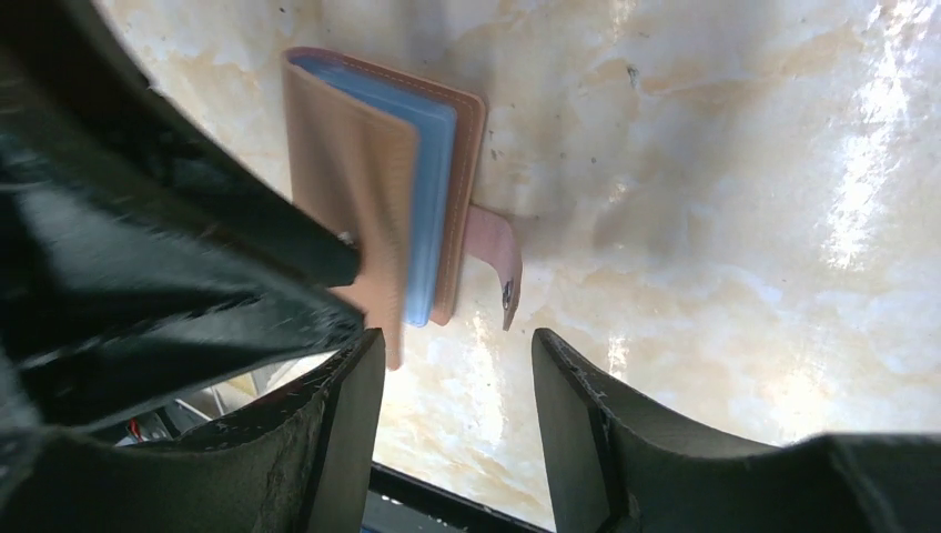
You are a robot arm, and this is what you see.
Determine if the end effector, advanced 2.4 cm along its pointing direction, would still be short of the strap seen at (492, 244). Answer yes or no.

yes

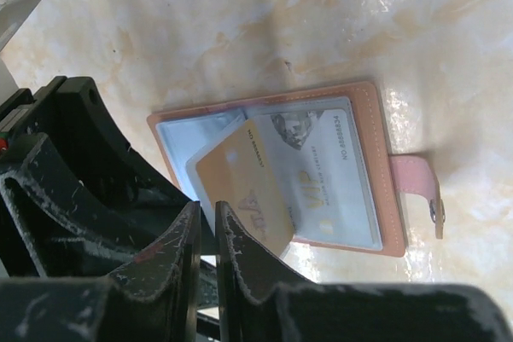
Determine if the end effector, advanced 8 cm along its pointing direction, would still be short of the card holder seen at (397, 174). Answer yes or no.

no

